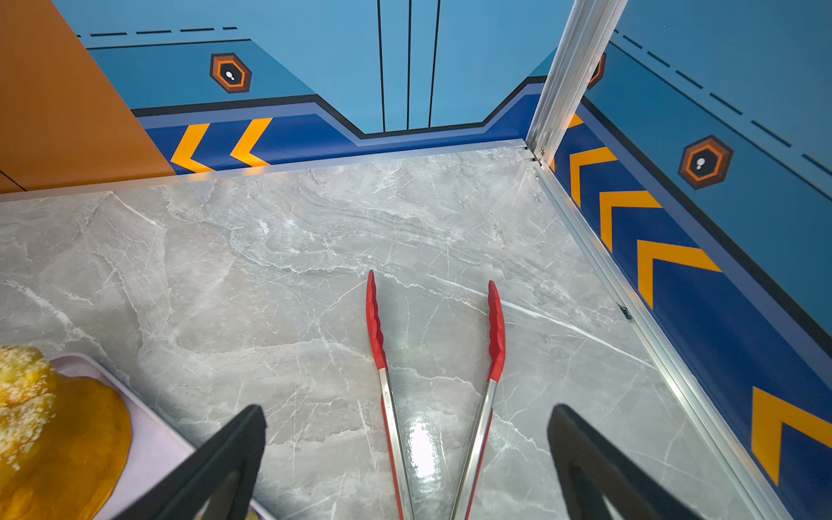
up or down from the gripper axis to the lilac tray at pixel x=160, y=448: down
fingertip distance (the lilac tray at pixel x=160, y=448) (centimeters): 25
